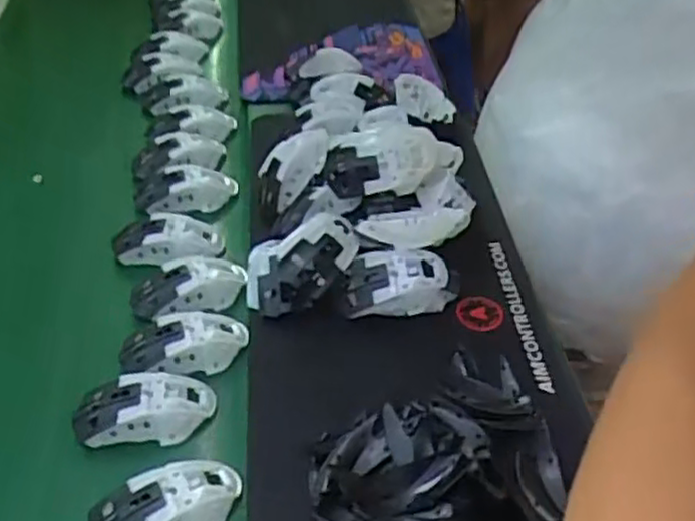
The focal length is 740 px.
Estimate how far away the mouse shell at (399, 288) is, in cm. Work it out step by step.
Opposite edges: (341, 286), (459, 282)
Real size ~ 11.9 cm
Size in the image = sqrt((459 - 341)**2 + (286 - 282)**2) = 118 px
Distance = focal length * real size / size in the image = 740 * 11.9 / 118 = 74.6 cm
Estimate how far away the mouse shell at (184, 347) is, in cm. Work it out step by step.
Opposite edges: (123, 343), (247, 343)
Real size ~ 11.6 cm
Size in the image = 247 - 123 = 124 px
Distance = focal length * real size / size in the image = 740 * 11.6 / 124 = 69.2 cm
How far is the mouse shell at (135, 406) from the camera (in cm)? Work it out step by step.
Opposite edges: (74, 413), (216, 409)
Real size ~ 12.2 cm
Size in the image = sqrt((216 - 74)**2 + (413 - 409)**2) = 142 px
Distance = focal length * real size / size in the image = 740 * 12.2 / 142 = 63.6 cm
